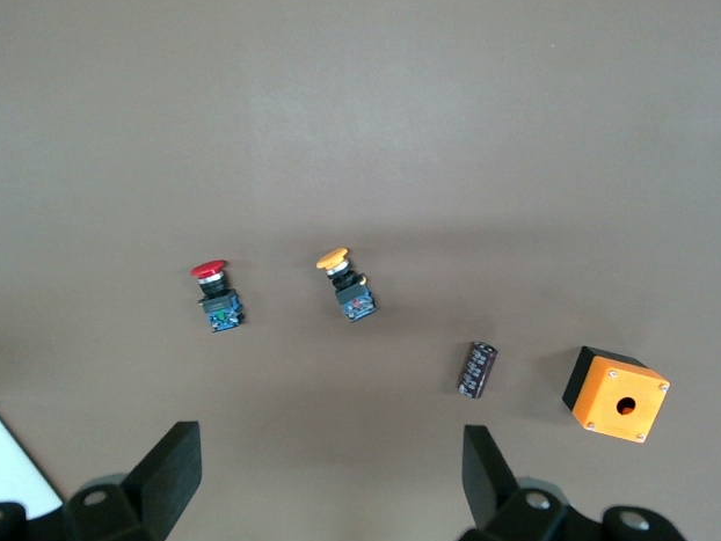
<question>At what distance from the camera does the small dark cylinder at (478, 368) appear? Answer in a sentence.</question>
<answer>The range from the camera to the small dark cylinder at (478, 368) is 52.1 cm.</answer>
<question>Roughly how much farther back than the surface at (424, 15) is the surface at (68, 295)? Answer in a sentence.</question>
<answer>The depth of the surface at (68, 295) exceeds that of the surface at (424, 15) by 8.6 cm.</answer>
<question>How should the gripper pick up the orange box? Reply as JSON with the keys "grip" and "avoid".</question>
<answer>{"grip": "close the fingers on two opposite sides", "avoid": "poking a finger into the hole"}</answer>
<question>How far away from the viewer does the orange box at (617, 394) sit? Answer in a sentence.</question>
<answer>Along the camera's viewing axis, the orange box at (617, 394) is 48.1 cm out.</answer>
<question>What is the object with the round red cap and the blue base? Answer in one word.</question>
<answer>Button</answer>
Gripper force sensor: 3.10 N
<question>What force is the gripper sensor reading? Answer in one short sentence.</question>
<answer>The gripper force sensor reads 3.10 N.</answer>
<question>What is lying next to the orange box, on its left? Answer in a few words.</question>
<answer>A small dark cylinder</answer>
